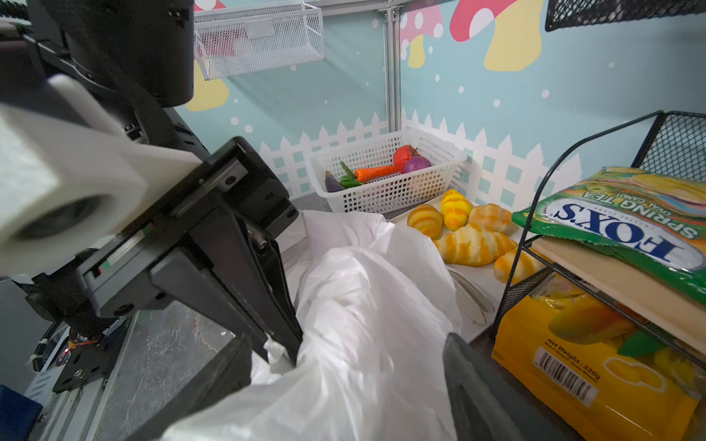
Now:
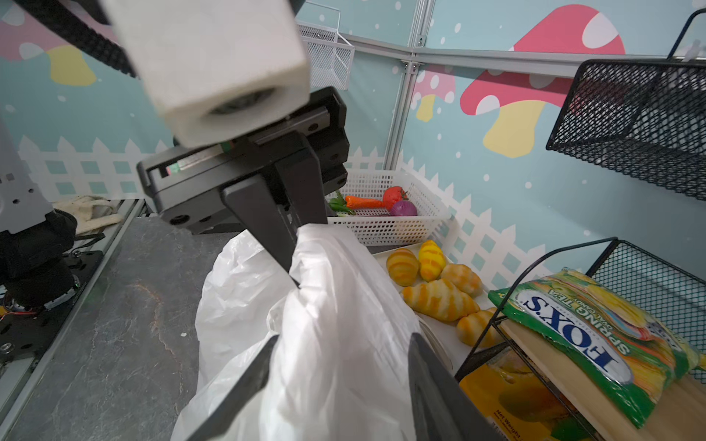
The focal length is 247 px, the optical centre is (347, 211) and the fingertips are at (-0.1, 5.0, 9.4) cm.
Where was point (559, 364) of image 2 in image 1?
[608, 270]
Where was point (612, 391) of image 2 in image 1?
[679, 282]
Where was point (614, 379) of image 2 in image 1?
[680, 268]
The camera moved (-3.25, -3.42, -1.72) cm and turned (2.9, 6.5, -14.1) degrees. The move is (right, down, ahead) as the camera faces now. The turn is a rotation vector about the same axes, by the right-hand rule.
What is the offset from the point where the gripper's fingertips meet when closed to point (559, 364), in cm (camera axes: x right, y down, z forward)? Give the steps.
In image 1: (608, 270)
Lens distortion: small, but non-square pixels can throw off triangulation
Depth ≈ 23.8 cm
Right of the camera ≈ 20.4 cm
Down from the camera ≈ 13.9 cm
From the fingertips = (right, down, depth) - fingertips = (20.4, 13.9, 23.8) - (-0.1, 5.0, 9.4) = (20.5, 8.9, 14.4) cm
Between the fingers? no
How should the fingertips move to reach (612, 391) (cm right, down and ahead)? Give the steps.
In image 1: (679, 282)
Lens distortion: small, but non-square pixels can throw off triangulation
Depth ≈ 20.0 cm
Right of the camera ≈ 21.5 cm
Down from the camera ≈ 13.7 cm
From the fingertips = (right, down, depth) - fingertips = (21.5, 13.7, 20.0) - (-0.1, 5.0, 9.4) = (21.6, 8.7, 10.6) cm
Between the fingers? no
